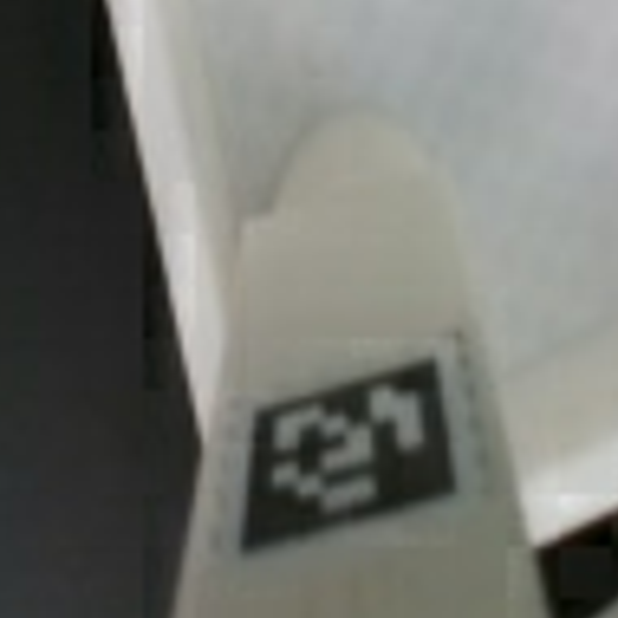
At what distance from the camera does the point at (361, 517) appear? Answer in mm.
Approx. 92 mm
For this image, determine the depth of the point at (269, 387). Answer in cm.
Approx. 11.2 cm
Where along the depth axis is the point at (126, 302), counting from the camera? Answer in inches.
Approx. 7.3 in
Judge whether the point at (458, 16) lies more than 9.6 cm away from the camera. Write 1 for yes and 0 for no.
1
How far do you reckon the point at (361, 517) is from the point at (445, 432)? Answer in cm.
Approx. 1.2 cm
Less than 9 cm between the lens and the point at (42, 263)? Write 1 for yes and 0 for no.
0
